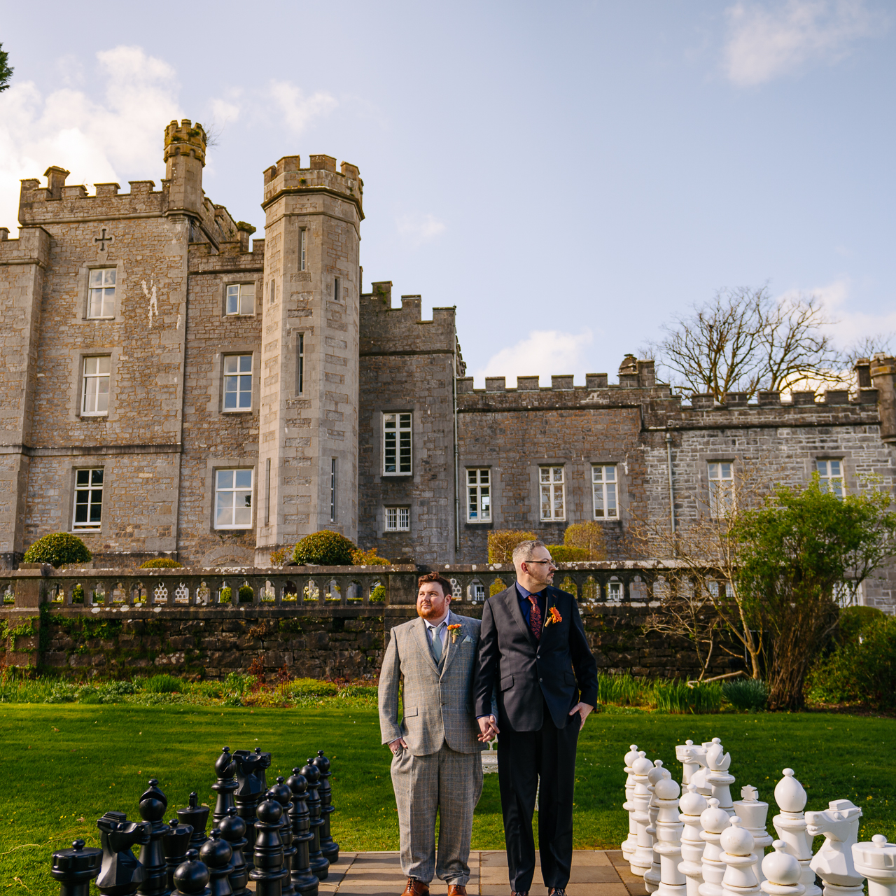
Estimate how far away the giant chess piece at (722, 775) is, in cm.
411.7
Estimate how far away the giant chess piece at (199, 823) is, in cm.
334.6
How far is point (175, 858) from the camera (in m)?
3.100
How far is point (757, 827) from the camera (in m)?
3.402
